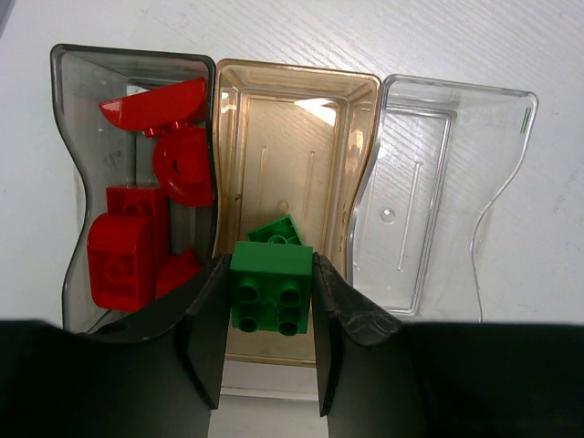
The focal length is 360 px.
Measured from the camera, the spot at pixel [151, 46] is 8.9 inches away.
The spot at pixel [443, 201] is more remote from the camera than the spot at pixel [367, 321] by 6.7 inches.
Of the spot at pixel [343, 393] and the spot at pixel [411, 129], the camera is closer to the spot at pixel [343, 393].
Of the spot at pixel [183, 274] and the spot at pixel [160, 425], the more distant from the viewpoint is the spot at pixel [183, 274].
